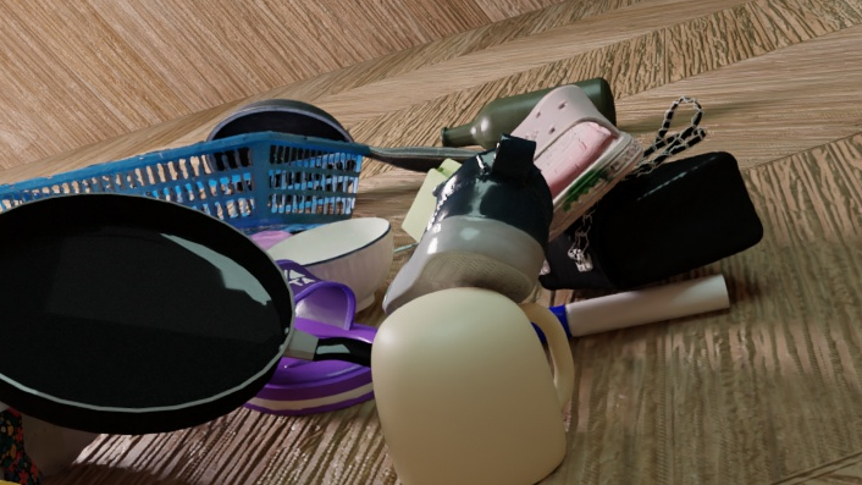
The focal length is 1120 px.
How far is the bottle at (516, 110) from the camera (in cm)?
134.8
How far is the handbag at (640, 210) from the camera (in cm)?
79.4
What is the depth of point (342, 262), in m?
0.931
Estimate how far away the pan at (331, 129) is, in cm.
133.7
